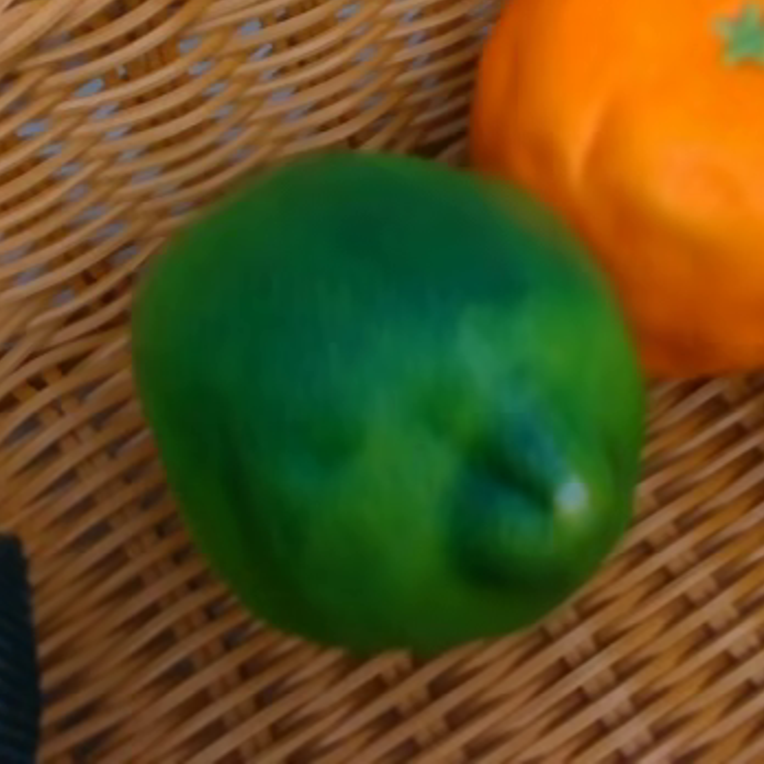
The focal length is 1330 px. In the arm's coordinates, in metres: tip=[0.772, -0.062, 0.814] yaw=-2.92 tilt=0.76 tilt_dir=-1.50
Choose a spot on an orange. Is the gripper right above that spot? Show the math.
Orange: pixel (721, 130)
Going straight down, the gripper lands at: (435, 588)
Gap right in the image ≈ 0.039 m
Gap up in the image ≈ 0.058 m
Image right, in the arm's axes = (cos(yaw), sin(yaw)) = (cos(-2.92), sin(-2.92)) = (-0.976, -0.220)
Image up, in the arm's axes = (-sin(yaw), cos(yaw)) = (0.220, -0.976)
Move = gap right × image right + gap up × image up = 0.039 × (-0.976, -0.220) + 0.058 × (0.220, -0.976) = (-0.025, -0.065) m
Goal = tip + move = (0.772, -0.062) + (-0.025, -0.065) = (0.747, -0.127) m
Length of the move = √((-0.025)² + (-0.065)²) = 0.070 m
Lined up (within 0.02 m)? 0.070 ≥ 0.02, so no
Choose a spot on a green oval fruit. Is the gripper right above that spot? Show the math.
Green oval fruit: pixel (394, 402)
Going straight down, the gripper lands at: (435, 588)
Gap right in the image ≈ -0.005 m
Gap up in the image ≈ 0.018 m
Image right, in the arm's axes = (cos(yaw), sin(yaw)) = (cos(-2.92), sin(-2.92)) = (-0.976, -0.220)
Image up, in the arm's axes = (-sin(yaw), cos(yaw)) = (0.220, -0.976)
Move = gap right × image right + gap up × image up = -0.005 × (-0.976, -0.220) + 0.018 × (0.220, -0.976) = (0.009, -0.016) m
Goal = tip + move = (0.772, -0.062) + (0.009, -0.016) = (0.781, -0.078) m
Length of the move = √(0.009² + (-0.016)²) = 0.018 m
Lined up (within 0.02 m)? 0.018 < 0.02, so yes
